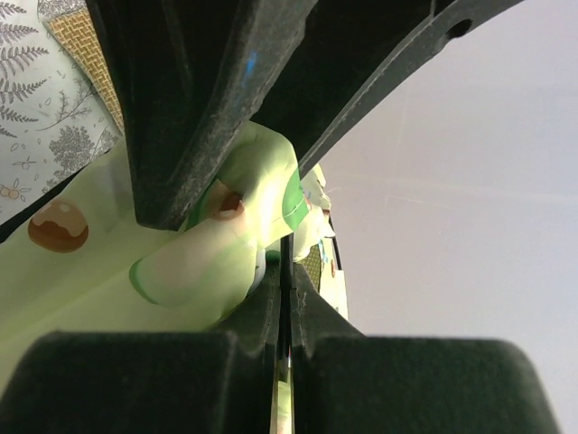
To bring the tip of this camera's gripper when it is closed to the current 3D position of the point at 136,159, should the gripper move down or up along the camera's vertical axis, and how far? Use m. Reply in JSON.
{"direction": "up", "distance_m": 0.034}

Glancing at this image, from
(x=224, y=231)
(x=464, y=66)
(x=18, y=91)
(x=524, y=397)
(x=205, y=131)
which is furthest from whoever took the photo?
(x=464, y=66)

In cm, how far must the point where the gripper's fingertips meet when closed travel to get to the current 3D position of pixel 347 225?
57.2

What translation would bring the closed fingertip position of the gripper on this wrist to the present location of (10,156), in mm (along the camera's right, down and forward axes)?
(-282, -84, 207)

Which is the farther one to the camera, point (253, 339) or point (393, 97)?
point (393, 97)

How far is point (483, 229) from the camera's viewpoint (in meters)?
0.594

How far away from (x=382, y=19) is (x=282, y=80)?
29 mm

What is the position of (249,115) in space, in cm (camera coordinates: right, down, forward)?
(-0.8, -2.2, 7.2)

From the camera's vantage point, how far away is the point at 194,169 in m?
0.075

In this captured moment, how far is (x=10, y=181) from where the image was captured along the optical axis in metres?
0.360

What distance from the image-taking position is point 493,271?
57.9 cm

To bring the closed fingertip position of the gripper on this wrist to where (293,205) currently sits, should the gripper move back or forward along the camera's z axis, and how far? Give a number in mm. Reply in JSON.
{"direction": "back", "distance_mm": 51}

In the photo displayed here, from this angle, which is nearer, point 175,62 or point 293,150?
point 175,62

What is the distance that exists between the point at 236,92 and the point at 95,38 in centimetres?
42.8

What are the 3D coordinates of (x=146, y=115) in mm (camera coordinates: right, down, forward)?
(-33, -24, 82)

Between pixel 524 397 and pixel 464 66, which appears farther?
pixel 464 66

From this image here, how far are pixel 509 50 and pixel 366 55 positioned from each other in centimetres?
68.8

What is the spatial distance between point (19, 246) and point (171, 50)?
0.303ft

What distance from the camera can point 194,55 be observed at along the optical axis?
0.068 metres

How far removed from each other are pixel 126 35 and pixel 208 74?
1.16 inches

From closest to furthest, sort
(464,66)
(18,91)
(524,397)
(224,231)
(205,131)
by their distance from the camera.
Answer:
(524,397) < (205,131) < (224,231) < (18,91) < (464,66)

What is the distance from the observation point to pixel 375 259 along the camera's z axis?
0.674 m

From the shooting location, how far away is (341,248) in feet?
2.325

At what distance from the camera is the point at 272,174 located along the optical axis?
9.1 cm

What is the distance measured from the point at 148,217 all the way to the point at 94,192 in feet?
0.155

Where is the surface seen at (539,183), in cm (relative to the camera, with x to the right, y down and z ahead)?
(40.2, -5.9, 56.3)

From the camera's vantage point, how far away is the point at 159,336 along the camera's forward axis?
0.034m
